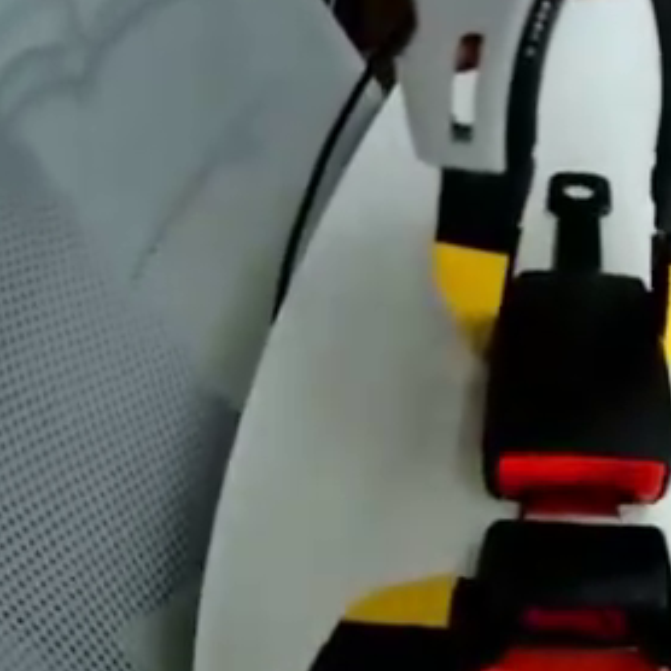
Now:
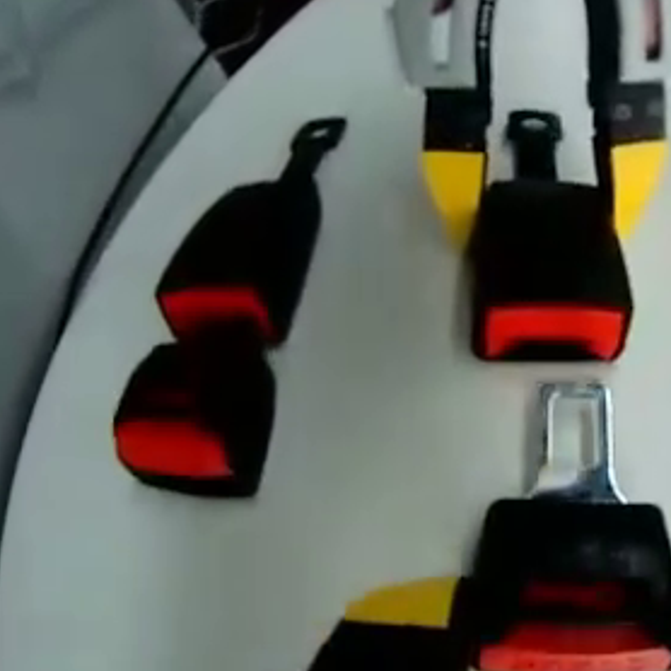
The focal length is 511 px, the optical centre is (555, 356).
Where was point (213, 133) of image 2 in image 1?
[400, 163]
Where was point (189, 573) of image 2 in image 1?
out of view
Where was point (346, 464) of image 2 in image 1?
out of view
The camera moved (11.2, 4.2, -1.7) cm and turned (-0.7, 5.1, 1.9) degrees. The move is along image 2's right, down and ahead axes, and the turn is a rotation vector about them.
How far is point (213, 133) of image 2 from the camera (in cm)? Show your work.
In image 1: (400, 163)
Lens distortion: too large to triangulate
Depth by eye ~ 24.4 cm
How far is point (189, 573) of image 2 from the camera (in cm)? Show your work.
In image 1: out of view, so can't triangulate
Depth by eye ~ 11.9 cm
